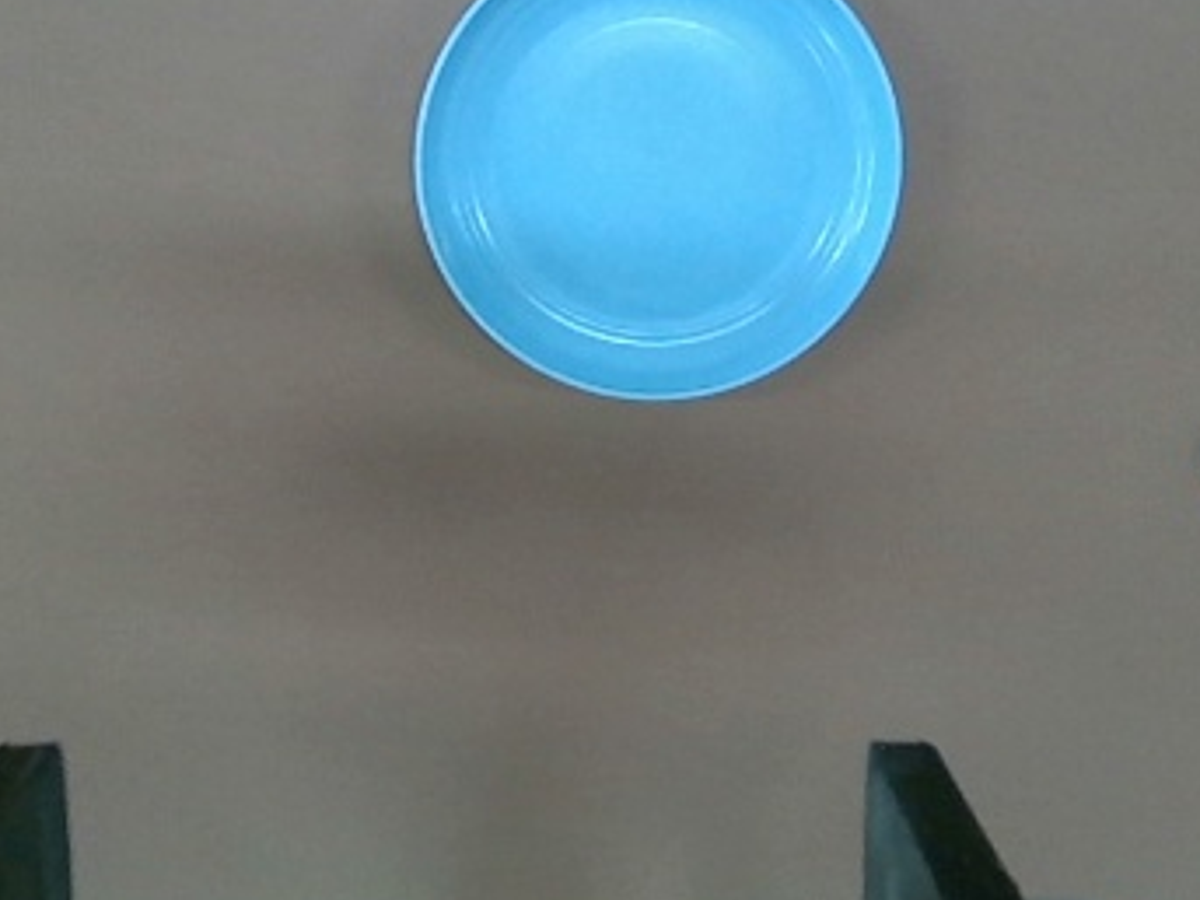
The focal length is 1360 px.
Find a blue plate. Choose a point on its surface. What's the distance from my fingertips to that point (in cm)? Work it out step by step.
Where the fingertips would meet: pixel (471, 773), depth ≈ 16.4 cm
Blue plate: pixel (659, 141), depth ≈ 56.7 cm
Ahead = object depth - fingertip depth = 56.7 - 16.4 = 40.3 cm
Right of the fingertips ≈ 5.3 cm
Down from the fingertips ≈ -11.2 cm
Distance = √(ahead² + right² + down²) = √(40.3² + 5.3² + (-11.2)²) = 42.2 cm
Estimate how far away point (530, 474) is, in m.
0.61
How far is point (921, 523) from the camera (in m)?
0.61
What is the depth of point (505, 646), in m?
0.63
